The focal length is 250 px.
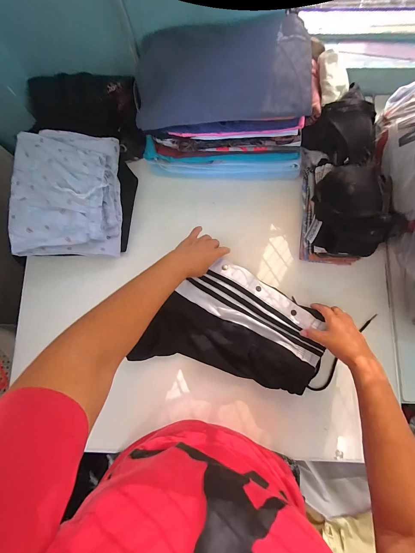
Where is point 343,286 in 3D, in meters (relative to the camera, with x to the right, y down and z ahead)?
(0.285, 0.021, 0.519)

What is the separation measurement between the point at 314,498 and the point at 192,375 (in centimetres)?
63.2

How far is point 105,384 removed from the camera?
0.859ft

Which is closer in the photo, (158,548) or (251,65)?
(158,548)

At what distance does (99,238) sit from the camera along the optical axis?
48.2cm

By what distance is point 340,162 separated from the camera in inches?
19.13

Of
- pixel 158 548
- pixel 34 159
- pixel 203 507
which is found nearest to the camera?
pixel 158 548

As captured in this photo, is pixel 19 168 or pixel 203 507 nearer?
pixel 203 507

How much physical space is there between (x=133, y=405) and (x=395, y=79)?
90.0 centimetres

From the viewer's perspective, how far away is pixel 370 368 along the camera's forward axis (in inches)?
13.78

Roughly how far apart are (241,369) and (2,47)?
2.532ft

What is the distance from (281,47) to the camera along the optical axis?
41.4 centimetres

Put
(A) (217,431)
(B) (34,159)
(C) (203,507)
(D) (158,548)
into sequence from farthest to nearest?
(B) (34,159), (A) (217,431), (C) (203,507), (D) (158,548)

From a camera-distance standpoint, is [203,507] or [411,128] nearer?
[203,507]

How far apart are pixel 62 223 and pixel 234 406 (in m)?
0.489

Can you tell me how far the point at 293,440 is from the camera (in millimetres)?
479

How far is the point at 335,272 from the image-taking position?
0.524 meters

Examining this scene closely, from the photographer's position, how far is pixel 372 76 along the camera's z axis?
0.548 meters

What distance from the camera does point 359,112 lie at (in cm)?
44.3

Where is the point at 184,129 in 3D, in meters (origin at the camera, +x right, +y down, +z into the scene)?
(-0.044, -0.277, 0.467)

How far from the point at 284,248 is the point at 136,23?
50.7 centimetres

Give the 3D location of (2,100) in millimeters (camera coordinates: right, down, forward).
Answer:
(-425, -366, 513)

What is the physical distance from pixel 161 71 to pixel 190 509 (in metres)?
0.603
